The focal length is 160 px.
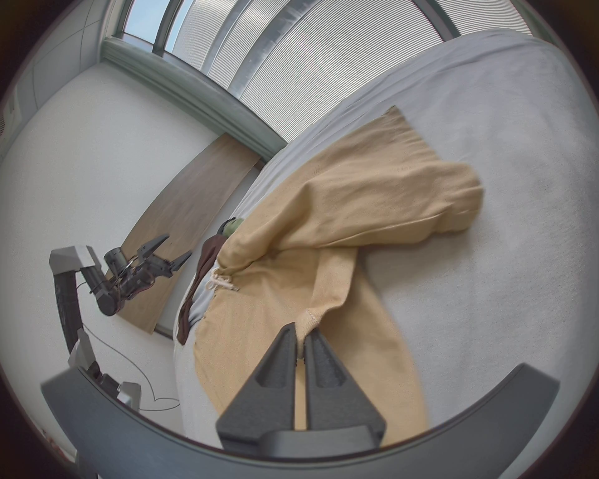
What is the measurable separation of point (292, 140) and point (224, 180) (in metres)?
0.636

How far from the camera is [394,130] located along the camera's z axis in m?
0.156

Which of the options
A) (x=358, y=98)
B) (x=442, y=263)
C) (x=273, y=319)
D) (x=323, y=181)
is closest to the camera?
(x=442, y=263)

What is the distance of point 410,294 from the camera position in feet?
0.270

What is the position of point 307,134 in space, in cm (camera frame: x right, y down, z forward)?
(4.3, -56.0, 77.3)

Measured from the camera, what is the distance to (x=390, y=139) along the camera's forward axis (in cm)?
15.4

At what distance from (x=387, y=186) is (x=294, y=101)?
49.94 inches

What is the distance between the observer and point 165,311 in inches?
27.76

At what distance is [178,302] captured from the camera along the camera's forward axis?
765mm

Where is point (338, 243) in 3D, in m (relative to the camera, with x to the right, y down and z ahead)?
(0.026, 0.003, 0.106)

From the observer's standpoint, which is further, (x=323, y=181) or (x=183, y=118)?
(x=183, y=118)

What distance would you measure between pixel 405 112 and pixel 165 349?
1.341 metres

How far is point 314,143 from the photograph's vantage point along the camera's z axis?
0.474m

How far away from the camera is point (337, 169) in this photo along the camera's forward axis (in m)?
0.137

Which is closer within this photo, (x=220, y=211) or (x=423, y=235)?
(x=423, y=235)

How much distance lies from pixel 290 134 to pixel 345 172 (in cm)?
130.7

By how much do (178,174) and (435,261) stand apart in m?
1.289

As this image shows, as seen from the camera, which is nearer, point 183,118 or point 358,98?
point 358,98

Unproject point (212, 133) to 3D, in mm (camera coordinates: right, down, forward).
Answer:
(-763, -930, 1168)

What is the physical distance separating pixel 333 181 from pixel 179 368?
23.02 inches

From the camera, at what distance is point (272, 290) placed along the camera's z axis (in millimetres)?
178

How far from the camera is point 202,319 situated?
29.9cm

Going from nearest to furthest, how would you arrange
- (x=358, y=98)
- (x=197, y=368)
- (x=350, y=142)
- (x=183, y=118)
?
(x=350, y=142)
(x=197, y=368)
(x=358, y=98)
(x=183, y=118)
